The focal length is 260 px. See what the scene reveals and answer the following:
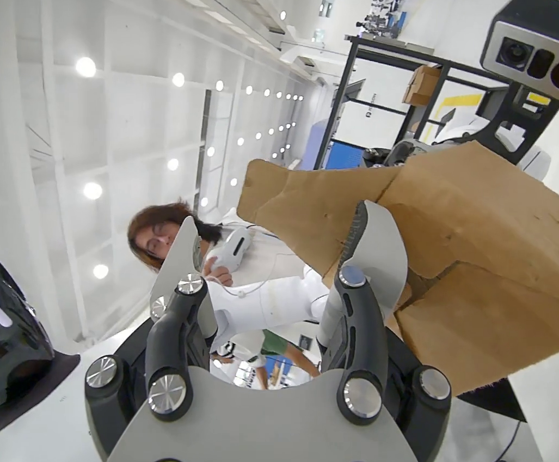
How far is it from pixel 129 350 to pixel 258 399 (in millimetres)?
42

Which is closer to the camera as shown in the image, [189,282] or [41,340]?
[189,282]

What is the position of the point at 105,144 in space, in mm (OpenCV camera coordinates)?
(-2208, -1081, 3137)

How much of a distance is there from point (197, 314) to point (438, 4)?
5.232m

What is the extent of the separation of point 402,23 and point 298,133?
10.172ft

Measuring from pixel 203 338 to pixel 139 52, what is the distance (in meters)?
4.185

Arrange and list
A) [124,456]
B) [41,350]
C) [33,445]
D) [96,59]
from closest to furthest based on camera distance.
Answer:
[124,456] < [33,445] < [41,350] < [96,59]

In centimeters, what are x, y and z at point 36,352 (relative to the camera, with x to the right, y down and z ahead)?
(-35.8, 17.9, 36.9)

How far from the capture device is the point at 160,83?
344.0 cm

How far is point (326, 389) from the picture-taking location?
63mm

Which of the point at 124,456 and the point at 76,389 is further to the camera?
the point at 76,389

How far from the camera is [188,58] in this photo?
12.054ft

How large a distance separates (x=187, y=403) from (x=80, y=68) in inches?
150.72

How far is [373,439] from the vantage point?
0.176 ft

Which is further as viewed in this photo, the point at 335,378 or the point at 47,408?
the point at 47,408

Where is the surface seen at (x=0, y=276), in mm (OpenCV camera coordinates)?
(-419, 69, 367)

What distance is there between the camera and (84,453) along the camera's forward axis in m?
0.248

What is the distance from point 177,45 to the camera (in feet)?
11.374

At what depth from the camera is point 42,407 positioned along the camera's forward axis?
11.70 inches

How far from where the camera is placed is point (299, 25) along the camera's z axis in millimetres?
4967

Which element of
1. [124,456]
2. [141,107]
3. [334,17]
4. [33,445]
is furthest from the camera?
[334,17]

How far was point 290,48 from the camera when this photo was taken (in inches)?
204.69

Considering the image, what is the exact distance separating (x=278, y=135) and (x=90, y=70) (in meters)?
4.083
